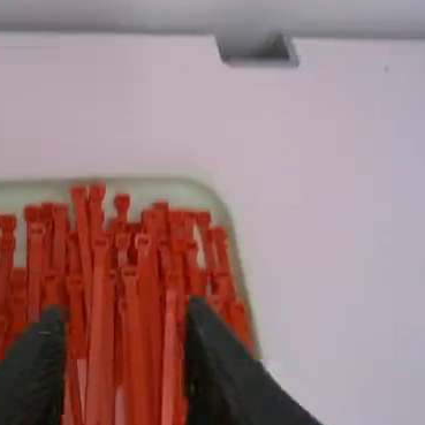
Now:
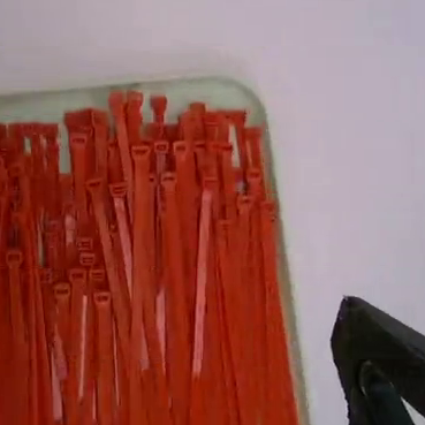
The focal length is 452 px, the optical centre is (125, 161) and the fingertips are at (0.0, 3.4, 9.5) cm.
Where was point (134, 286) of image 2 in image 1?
[87, 399]
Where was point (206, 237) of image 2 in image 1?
[171, 339]
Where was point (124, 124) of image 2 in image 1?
[86, 218]
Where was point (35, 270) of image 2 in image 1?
out of view
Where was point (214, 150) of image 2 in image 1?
[178, 248]
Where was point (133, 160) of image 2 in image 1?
[92, 254]
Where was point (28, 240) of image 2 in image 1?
out of view
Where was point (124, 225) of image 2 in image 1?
[80, 322]
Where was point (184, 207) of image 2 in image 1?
[147, 305]
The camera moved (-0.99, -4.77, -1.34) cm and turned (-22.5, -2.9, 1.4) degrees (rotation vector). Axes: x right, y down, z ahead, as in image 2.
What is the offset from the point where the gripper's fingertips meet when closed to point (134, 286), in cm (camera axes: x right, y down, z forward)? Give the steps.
In image 1: (87, 399)
Lens distortion: small
Corrected for the turn = (87, 399) rotated by (22.5, 2.9, -1.4) degrees = (116, 203)
Disparity in y = 203 - 286 = -83 px
Pixels from centre = 203 - 161 = 42 px
Depth = (focal length * move down - pixels from centre * move ahead) / disparity = (452 * (-4.77) - 42 * (-1.34)) / (-83) = (-2156.04 - (-56.28)) / (-83) = -2099.76 / (-83) = 25.3 cm
Right of the camera = (x - centre x) * depth / focal length = (134 - 125) * 25.3 / 452 = 0.5 cm
Down from the camera = (y - centre y) * depth / focal length = (286 - 161) * 25.3 / 452 = 7.0 cm
Offset = (right, down, depth) - fingertips = (0.5, 7.0, 25.3) - (0.0, 3.4, 9.5) = (0.5, 3.6, 15.8) cm
If I closed now, would that point be between the fingertips? no
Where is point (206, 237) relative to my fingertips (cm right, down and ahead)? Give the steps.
In image 1: (171, 339)
Lens distortion: small
Corrected for the turn = (171, 339) rotated by (22.5, 2.9, -1.4) degrees = (192, 152)
Disparity in y = 152 - 237 = -85 px
Pixels from centre = 152 - 161 = -9 px
Depth = (focal length * move down - pixels from centre * move ahead) / disparity = (452 * (-4.77) - (-9) * (-1.34)) / (-85) = (-2156.04 - 12.06) / (-85) = -2168.1 / (-85) = 25.5 cm
Right of the camera = (x - centre x) * depth / focal length = (206 - 125) * 25.5 / 452 = 4.6 cm
Down from the camera = (y - centre y) * depth / focal length = (237 - 161) * 25.5 / 452 = 4.3 cm
Offset = (right, down, depth) - fingertips = (4.6, 4.3, 25.5) - (0.0, 3.4, 9.5) = (4.6, 0.9, 16.0) cm
If I closed now, would that point be between the fingertips? no
